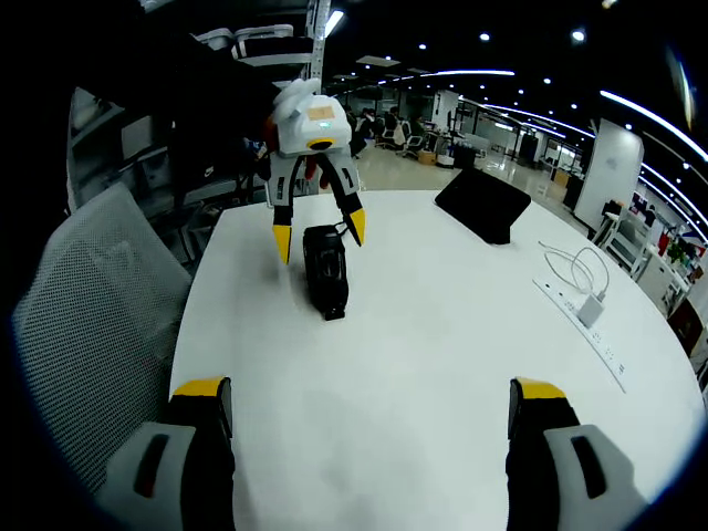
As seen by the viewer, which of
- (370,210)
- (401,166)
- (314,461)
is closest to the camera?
(314,461)

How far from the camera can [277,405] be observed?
0.18 metres

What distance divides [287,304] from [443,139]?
5.27 metres

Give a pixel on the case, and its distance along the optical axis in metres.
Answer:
(323, 269), 0.256 metres

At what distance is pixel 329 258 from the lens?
255 millimetres

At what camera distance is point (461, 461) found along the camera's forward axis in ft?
0.48

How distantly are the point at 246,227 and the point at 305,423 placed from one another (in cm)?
40.7

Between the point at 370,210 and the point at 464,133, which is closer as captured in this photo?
the point at 370,210

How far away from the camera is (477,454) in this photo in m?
0.15

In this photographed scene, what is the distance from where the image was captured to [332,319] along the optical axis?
275 mm

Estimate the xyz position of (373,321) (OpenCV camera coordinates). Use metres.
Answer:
(0.012, 0.059, 0.278)

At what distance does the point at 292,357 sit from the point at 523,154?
689.1 centimetres

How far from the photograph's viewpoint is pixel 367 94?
4930 millimetres

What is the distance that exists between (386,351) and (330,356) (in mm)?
61

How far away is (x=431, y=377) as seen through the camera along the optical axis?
220 millimetres

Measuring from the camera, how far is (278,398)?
0.626 feet

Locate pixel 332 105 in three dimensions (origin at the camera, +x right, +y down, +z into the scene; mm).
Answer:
(-31, -169, 194)

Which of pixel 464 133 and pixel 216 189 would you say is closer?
pixel 216 189
